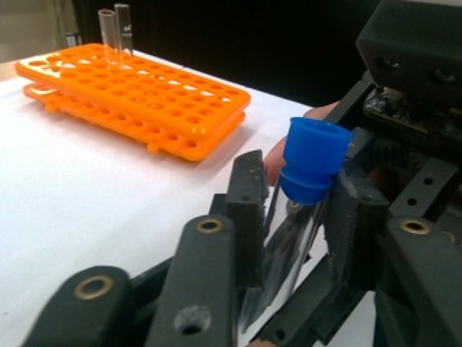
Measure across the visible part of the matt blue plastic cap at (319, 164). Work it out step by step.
Real size ≈ 1.6 cm
Opposite edges: (283, 156), (340, 169)
Apparent size = √((340 − 283)² + (169 − 156)²) = 58 px
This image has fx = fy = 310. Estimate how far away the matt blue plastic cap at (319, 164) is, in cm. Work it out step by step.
Distance from the camera = focal length × real size ÷ apparent size = 310 × 1.6 ÷ 58 = 8.6 cm
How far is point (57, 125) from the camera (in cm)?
34.6
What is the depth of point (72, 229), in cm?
24.2
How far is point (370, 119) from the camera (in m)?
0.129
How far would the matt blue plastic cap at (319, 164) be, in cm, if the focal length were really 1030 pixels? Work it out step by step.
Distance from the camera = focal length × real size ÷ apparent size = 1030 × 1.6 ÷ 58 = 28.4 cm
